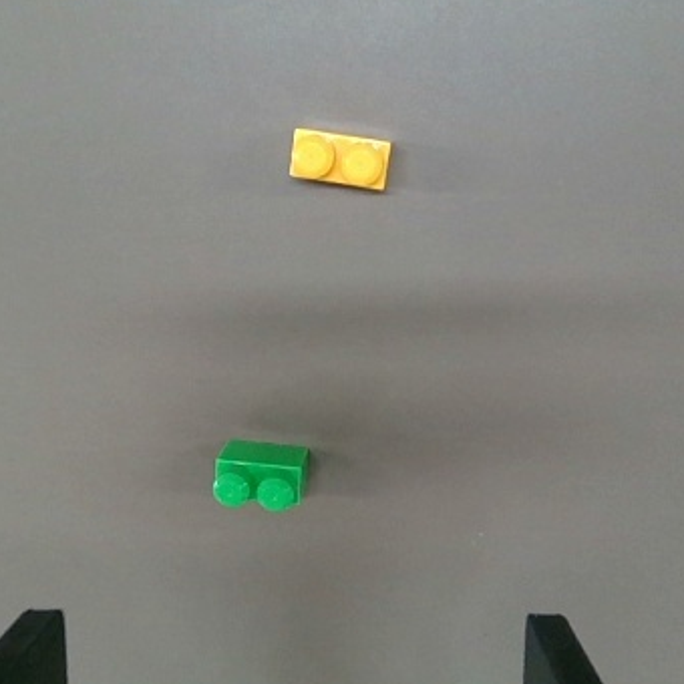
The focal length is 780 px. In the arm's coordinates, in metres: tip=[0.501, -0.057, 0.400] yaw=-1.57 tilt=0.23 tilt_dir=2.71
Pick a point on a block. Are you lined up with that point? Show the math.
Block: pixel (254, 469)
Where the gripper would land: (387, 256)
Gap right in the picture: about -0.095 m
Gap up in the picture: about -0.147 m
Picture right, in the arm's axes = (cos(yaw), sin(yaw)) = (cos(-1.57), sin(-1.57)) = (0.001, -1.000)
Picture up, in the arm's axes = (-sin(yaw), cos(yaw)) = (1.000, 0.001)
Move = gap right * picture right + gap up * picture up = -0.095 * (0.001, -1.000) + (-0.147) * (1.000, 0.001) = (-0.147, 0.095) m
Goal = tip + move = (0.501, -0.057) + (-0.147, 0.095) = (0.354, 0.038) m
Distance to move = sqrt((-0.147)^2 + 0.095^2) = 0.175 m
Lined up (within 0.02 m)? 0.175 >= 0.02, so no
